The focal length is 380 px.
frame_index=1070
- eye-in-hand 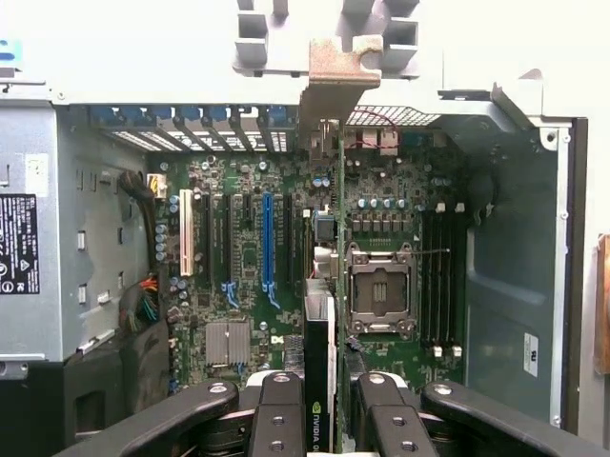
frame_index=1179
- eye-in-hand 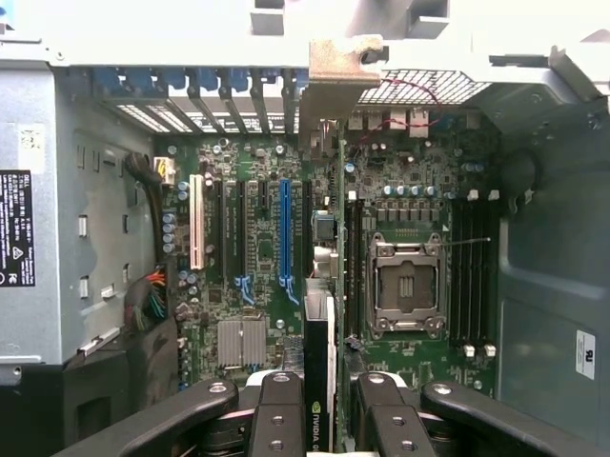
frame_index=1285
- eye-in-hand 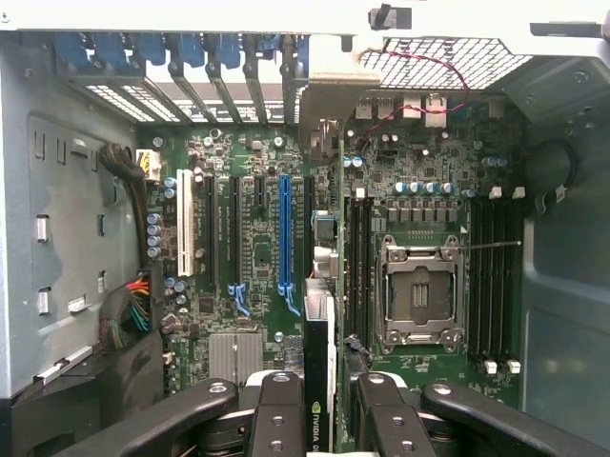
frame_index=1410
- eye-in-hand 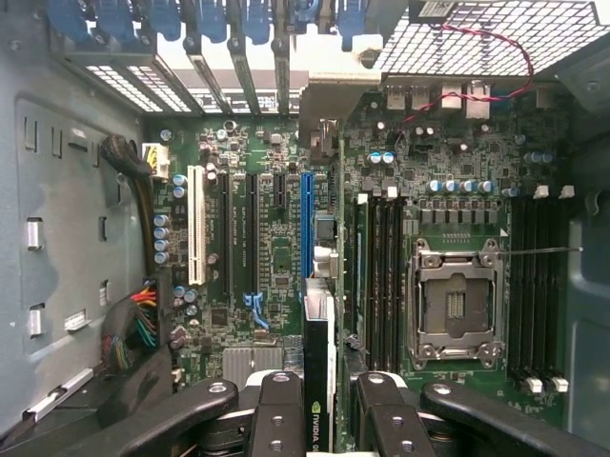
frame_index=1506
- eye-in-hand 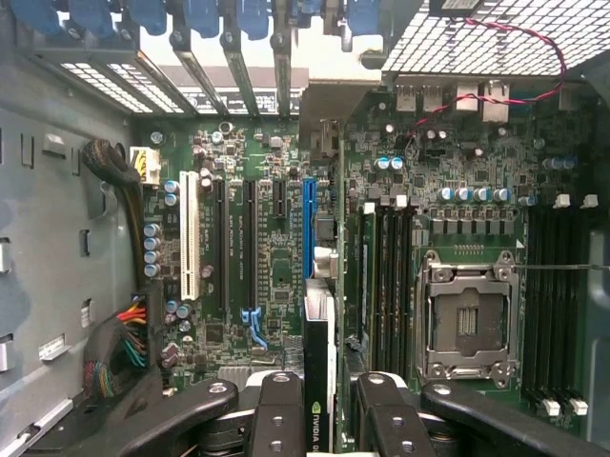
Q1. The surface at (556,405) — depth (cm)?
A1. About 26.1 centimetres.

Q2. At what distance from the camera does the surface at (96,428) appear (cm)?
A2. 16.8 centimetres.

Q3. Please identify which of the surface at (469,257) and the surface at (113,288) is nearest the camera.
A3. I'd say the surface at (113,288).

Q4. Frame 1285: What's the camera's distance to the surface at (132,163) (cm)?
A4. 30.2 centimetres.

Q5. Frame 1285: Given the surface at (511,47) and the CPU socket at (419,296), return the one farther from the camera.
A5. The CPU socket at (419,296), I'd say.

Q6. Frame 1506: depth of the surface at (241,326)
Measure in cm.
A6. Roughly 26.6 centimetres from the viewpoint.

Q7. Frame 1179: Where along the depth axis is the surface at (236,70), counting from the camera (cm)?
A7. Around 22.9 centimetres.

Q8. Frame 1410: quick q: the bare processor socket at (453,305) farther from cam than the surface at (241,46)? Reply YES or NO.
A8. YES.

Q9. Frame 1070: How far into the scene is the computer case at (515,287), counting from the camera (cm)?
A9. Looks like 30.7 centimetres.

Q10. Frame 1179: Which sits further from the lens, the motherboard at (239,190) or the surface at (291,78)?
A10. the motherboard at (239,190)

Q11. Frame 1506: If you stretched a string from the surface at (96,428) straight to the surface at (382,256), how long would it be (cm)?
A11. Looks like 19.1 centimetres.

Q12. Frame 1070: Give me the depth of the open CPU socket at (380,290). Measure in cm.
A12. That's 38.9 centimetres.

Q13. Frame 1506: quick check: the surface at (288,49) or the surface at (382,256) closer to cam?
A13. I'd say the surface at (288,49).

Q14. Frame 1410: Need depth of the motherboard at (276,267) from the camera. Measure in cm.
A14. Approximately 28.6 centimetres.

